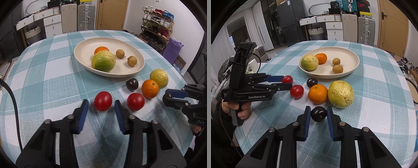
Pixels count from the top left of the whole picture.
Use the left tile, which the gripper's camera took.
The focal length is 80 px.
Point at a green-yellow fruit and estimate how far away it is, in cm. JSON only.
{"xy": [103, 61], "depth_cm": 17.2}
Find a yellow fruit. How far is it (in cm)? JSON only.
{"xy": [159, 78], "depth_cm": 16.5}
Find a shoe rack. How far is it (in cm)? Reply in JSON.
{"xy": [156, 32], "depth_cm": 120.9}
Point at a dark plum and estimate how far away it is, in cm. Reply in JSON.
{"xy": [132, 84], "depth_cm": 17.2}
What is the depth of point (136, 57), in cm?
25.9
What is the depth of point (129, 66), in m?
0.240
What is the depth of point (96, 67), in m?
0.180
